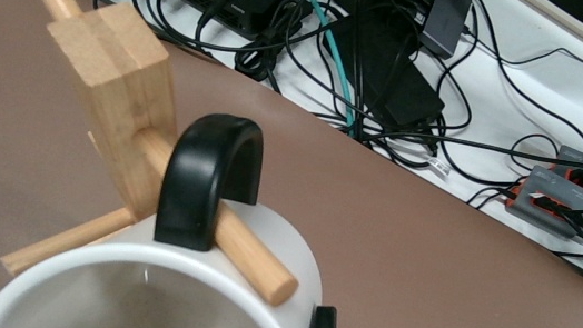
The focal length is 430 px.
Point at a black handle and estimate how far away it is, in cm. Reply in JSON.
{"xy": [216, 160], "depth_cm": 11.5}
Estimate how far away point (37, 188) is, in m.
0.43
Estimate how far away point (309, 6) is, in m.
0.59
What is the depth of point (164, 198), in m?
0.11
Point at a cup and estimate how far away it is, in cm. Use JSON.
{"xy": [102, 316], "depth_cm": 15.5}
